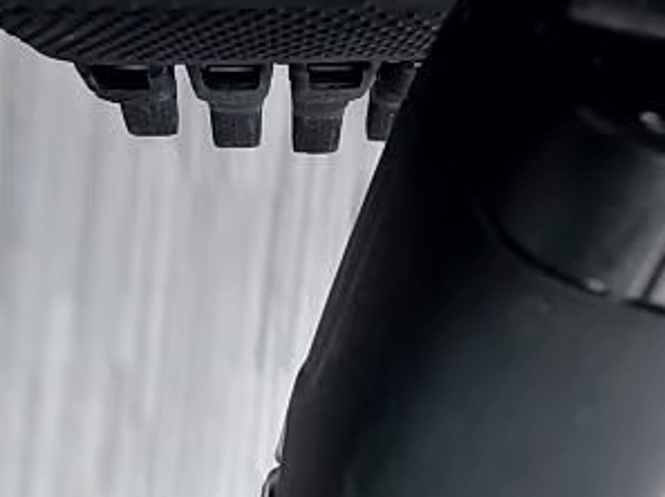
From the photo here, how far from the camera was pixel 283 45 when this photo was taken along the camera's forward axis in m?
0.09

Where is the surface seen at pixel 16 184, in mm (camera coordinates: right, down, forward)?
(-344, -70, 713)

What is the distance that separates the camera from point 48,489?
0.84 meters

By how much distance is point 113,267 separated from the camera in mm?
863

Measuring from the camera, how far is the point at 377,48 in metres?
0.09

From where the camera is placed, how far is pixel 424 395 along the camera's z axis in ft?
0.21

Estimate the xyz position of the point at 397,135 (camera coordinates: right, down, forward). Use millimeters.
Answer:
(6, -11, 66)

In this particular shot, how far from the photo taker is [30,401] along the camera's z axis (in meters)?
0.79

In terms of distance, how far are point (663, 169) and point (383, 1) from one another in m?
0.03

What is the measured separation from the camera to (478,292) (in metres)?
0.06

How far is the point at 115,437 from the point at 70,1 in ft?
3.09

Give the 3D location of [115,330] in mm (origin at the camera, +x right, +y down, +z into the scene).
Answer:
(-289, 107, 889)

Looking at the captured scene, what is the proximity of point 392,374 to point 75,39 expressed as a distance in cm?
6.9

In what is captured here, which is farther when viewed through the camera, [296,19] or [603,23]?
[296,19]

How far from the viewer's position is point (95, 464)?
90.5 centimetres

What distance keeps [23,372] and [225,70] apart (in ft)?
2.42

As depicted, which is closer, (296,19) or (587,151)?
(587,151)

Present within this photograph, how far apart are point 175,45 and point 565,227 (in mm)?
66

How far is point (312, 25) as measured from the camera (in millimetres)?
83
